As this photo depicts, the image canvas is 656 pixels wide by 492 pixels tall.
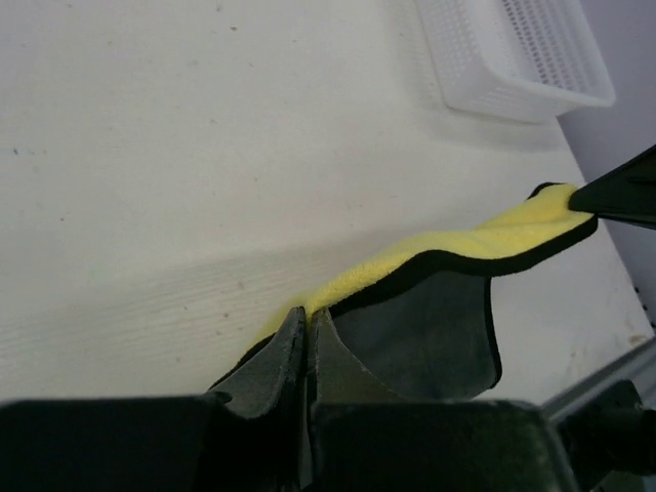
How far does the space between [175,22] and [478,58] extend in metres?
0.33

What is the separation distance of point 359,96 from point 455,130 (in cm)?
14.9

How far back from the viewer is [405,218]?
0.45 m

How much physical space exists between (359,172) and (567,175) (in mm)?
391

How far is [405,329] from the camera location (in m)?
0.37

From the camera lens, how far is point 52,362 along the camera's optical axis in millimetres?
270

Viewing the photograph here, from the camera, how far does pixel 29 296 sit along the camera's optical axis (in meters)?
0.28

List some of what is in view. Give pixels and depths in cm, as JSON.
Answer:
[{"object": "basket", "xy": [513, 62], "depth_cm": 65.9}, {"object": "yellow towel", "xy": [461, 241], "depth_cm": 20.6}]

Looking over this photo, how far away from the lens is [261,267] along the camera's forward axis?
35.8 cm

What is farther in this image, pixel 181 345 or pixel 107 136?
pixel 107 136

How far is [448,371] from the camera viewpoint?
1.295 ft

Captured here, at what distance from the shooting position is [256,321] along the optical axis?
34.1 cm

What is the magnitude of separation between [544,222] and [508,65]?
0.51 metres

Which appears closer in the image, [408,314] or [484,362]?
[408,314]

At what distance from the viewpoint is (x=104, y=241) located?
0.31 m

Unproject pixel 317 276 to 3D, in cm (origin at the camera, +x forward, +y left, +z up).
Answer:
(37.9, 1.7, -2.5)

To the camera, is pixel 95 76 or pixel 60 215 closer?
pixel 60 215

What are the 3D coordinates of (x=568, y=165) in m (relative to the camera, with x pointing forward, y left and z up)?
(0.639, -0.378, 0.135)
